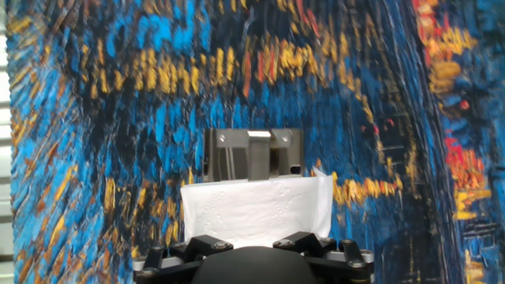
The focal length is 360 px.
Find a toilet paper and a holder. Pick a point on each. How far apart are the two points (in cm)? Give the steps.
Toilet paper: pixel (256, 207), depth: about 21.7 cm
Holder: pixel (254, 154), depth: about 30.0 cm
Gap across the image: about 3.1 cm
Depth gap = 30.0 - 21.7 = 8.3 cm
Distance = sqrt(gap across the image^2 + depth gap^2) = sqrt(3.1^2 + 8.3^2) = 8.9 cm
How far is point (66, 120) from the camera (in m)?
0.380
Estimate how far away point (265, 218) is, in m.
0.216
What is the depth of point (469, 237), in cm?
35.9
